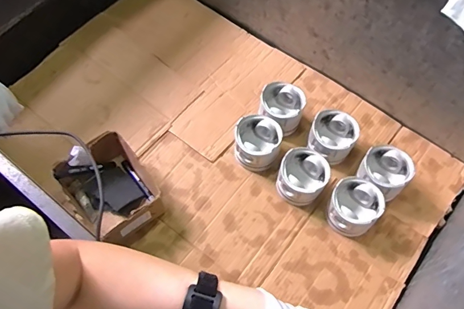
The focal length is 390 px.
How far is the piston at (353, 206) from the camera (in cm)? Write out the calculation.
Edges: (355, 176), (355, 237)
Actual size ≈ 13.2 cm
Size in pixels = 237 − 176 = 61 px
Distance from the camera = focal length × actual size / size in pixels = 390 × 13.2 / 61 = 84.4 cm
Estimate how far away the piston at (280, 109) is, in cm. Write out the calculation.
Edges: (284, 82), (284, 135)
Actual size ≈ 12.9 cm
Size in pixels = 135 − 82 = 53 px
Distance from the camera = focal length × actual size / size in pixels = 390 × 12.9 / 53 = 94.9 cm
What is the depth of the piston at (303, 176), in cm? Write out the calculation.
Edges: (303, 147), (303, 206)
Actual size ≈ 13.1 cm
Size in pixels = 206 − 147 = 59 px
Distance from the camera = focal length × actual size / size in pixels = 390 × 13.1 / 59 = 86.6 cm
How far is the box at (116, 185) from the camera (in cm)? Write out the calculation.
Edges: (82, 146), (139, 229)
Actual size ≈ 21.9 cm
Size in pixels = √((139 − 82)² + (229 − 146)²) = 101 px
Distance from the camera = focal length × actual size / size in pixels = 390 × 21.9 / 101 = 84.6 cm
